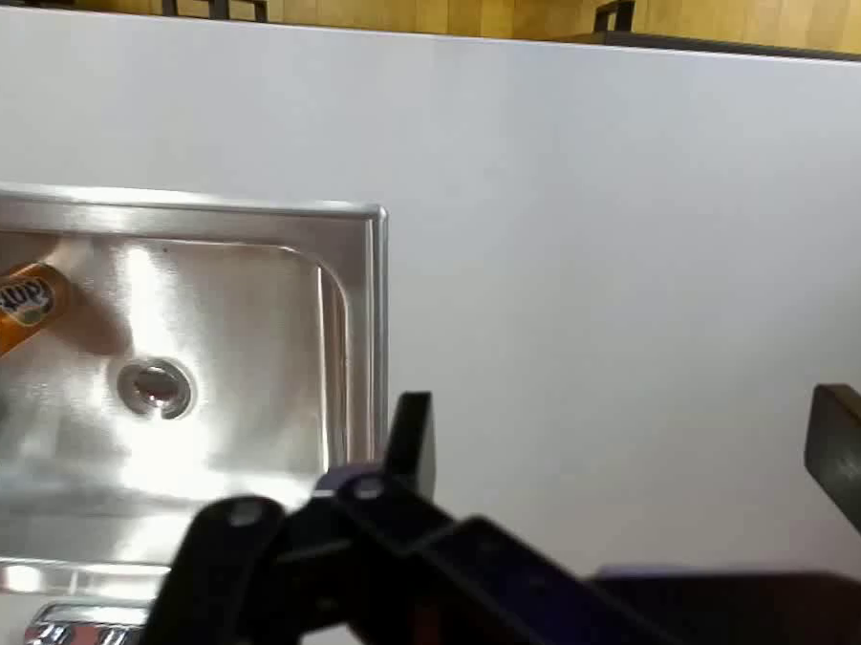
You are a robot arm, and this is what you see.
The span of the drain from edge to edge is 7 centimetres.
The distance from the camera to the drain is 68 centimetres.
